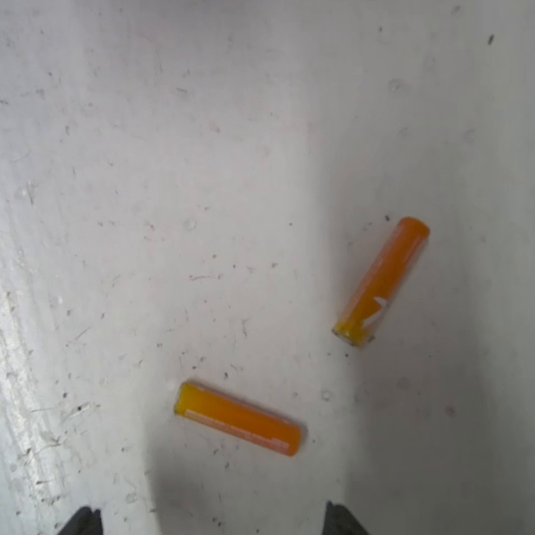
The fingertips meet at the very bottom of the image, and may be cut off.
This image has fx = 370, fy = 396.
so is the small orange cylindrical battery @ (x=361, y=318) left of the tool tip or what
No
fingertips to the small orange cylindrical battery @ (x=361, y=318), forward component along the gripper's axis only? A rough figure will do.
0.04 metres
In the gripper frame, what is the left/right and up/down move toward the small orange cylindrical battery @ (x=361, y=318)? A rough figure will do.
0.05 metres to the right, 0.03 metres up
